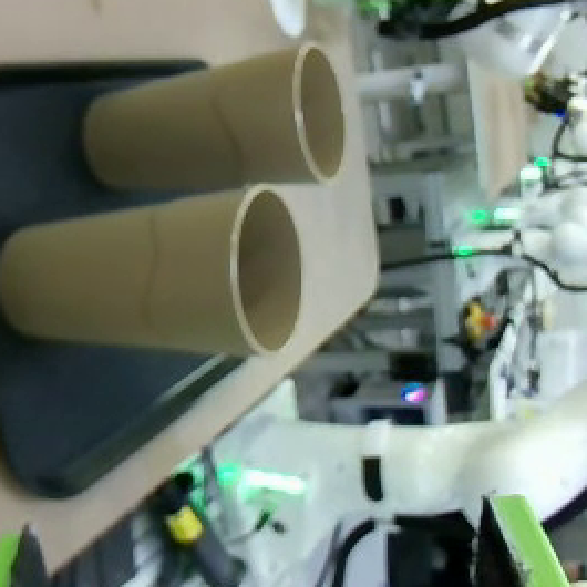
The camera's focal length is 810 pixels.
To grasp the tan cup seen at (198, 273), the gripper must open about 0.07 m.
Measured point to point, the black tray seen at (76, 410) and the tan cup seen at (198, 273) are 0.18 m apart.
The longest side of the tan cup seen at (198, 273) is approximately 0.17 m.
